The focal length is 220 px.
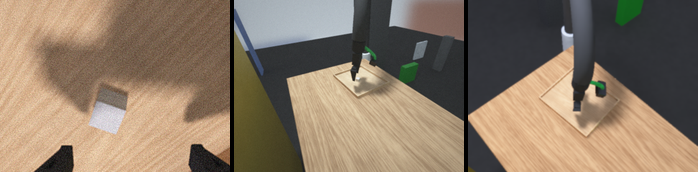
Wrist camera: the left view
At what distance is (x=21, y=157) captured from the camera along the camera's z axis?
7.11 inches

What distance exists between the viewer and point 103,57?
13.2 centimetres

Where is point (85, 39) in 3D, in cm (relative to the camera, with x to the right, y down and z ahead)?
(-1.8, -2.8, 12.8)

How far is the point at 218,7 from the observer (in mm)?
112

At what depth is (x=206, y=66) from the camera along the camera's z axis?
12.7 centimetres

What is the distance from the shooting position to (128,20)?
0.395ft

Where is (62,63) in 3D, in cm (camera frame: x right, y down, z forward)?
(-3.3, -1.4, 13.7)

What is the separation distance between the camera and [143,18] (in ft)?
0.390

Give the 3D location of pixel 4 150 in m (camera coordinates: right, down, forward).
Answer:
(-0.091, 0.053, 0.179)

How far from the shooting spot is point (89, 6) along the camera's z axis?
0.392ft

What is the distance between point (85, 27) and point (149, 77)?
0.161ft

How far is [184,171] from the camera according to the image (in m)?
0.166

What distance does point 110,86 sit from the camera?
141 millimetres
